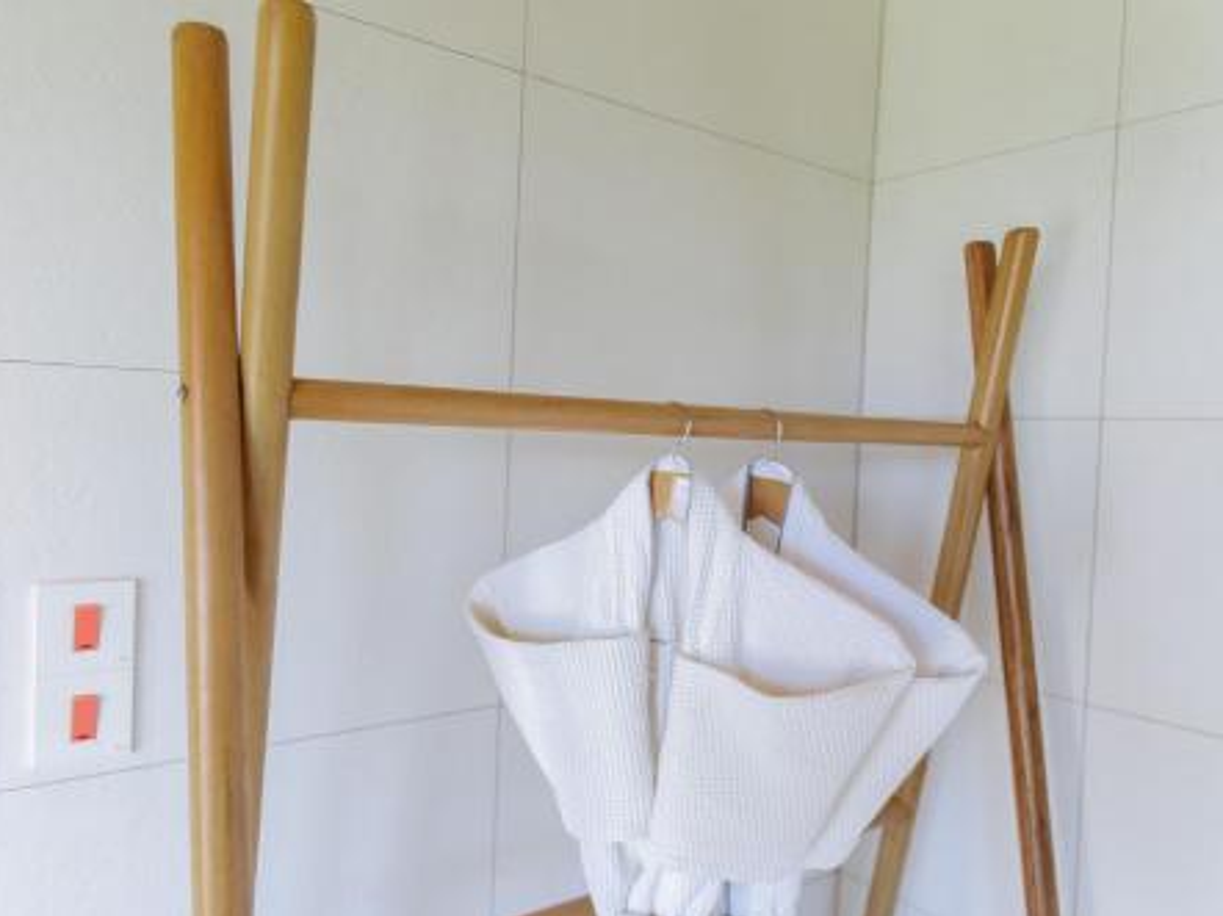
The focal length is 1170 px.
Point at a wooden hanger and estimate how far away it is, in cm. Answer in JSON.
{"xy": [767, 485], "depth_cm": 144.0}
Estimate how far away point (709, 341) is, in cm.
190.1
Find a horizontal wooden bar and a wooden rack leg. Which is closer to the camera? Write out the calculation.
Horizontal wooden bar: at (601, 413), depth ≈ 125.6 cm
Wooden rack leg: at (1014, 635), depth ≈ 166.8 cm
Comparison: 125.6 < 166.8
Closer: horizontal wooden bar
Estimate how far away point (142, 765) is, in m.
1.406
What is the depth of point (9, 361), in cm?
130.0
